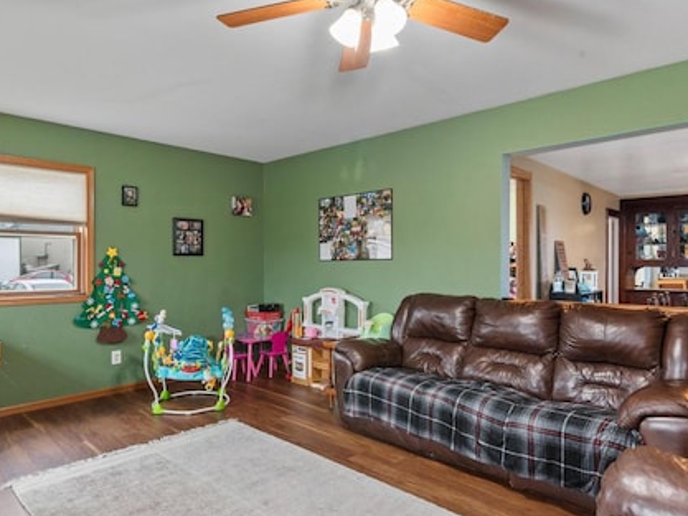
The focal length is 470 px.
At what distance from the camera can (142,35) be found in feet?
8.31

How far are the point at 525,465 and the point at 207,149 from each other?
166 inches

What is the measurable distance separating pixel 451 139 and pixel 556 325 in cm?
178

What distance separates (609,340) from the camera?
9.41 feet

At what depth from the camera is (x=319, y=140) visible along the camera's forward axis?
15.8 feet

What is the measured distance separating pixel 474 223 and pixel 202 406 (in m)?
2.78

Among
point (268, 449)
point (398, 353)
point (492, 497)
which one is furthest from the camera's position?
point (398, 353)

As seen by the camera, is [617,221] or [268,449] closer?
[268,449]

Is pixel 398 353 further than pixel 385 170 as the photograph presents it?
No

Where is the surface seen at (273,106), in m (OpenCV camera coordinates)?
(-0.56, -1.19, 3.70)

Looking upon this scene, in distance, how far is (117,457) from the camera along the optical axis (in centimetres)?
300

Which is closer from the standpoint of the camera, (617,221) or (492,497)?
(492,497)

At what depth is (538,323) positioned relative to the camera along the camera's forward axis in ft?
10.4

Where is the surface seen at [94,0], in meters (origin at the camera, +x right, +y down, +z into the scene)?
(-1.17, -1.20, 2.18)

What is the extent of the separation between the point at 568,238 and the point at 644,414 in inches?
162

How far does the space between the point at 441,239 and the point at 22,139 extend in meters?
3.64

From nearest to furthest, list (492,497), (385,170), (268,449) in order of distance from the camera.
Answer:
(492,497) < (268,449) < (385,170)

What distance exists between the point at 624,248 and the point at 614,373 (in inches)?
235

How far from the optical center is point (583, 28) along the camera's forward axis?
96.9 inches

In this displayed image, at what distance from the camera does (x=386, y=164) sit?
4.54 metres

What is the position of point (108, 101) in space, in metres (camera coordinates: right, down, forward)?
(-1.79, -1.19, 3.55)

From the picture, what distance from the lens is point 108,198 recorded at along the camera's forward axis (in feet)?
14.5

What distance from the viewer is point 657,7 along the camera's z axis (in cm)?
226
